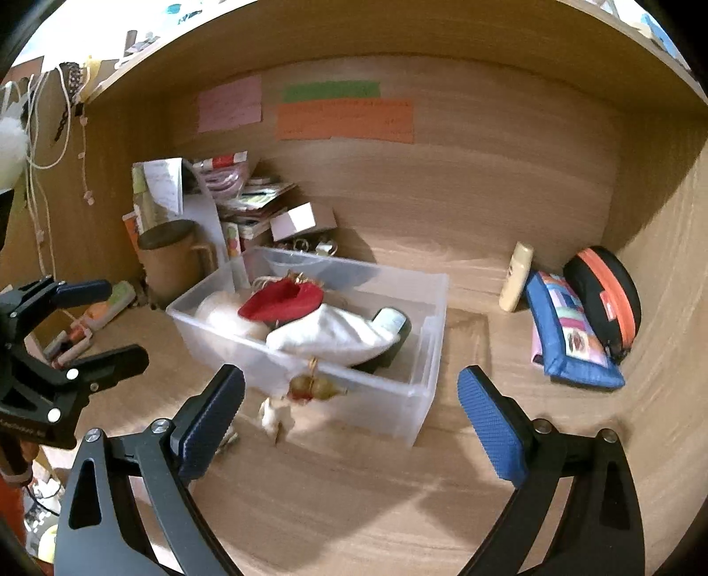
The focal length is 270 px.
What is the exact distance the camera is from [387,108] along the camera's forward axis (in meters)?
0.308

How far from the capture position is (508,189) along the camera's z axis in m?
0.313

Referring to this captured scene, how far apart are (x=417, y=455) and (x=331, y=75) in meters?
0.464

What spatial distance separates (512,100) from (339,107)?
0.243 m

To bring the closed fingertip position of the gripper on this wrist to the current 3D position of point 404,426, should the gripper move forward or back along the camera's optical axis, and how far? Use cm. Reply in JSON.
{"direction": "forward", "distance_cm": 6.4}

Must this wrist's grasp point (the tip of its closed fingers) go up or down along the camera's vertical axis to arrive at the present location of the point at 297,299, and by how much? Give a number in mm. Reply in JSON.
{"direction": "up", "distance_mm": 32}

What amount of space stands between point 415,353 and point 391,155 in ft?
0.867

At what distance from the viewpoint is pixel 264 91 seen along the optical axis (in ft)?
1.090

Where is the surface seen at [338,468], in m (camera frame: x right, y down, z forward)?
(-0.009, 0.137, 0.186)

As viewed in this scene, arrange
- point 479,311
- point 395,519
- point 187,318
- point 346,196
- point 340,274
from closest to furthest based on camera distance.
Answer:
point 395,519 < point 187,318 < point 340,274 < point 479,311 < point 346,196

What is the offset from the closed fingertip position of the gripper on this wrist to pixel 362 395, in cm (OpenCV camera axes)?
(0.8, 3.5, 5.7)

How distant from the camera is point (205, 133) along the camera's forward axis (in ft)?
1.300

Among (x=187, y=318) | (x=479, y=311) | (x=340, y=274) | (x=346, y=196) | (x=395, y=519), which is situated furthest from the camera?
(x=346, y=196)

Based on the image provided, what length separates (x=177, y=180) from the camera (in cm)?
25.5

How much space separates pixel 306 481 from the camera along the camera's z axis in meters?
0.175

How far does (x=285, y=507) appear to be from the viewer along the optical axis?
0.508 ft

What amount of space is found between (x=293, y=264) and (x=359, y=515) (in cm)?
29.2

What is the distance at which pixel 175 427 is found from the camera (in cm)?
6.3

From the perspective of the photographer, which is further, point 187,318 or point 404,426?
point 187,318

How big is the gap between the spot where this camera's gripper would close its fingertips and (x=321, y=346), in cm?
6.5

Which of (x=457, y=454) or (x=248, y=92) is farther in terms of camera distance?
(x=248, y=92)

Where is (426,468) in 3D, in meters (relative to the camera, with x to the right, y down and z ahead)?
(0.062, 0.140, 0.183)

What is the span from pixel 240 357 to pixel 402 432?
0.151 meters

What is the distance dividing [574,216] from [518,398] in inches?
10.85

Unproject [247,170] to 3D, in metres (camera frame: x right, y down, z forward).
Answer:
(-0.151, -0.183, 0.353)

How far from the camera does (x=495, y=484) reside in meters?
0.161
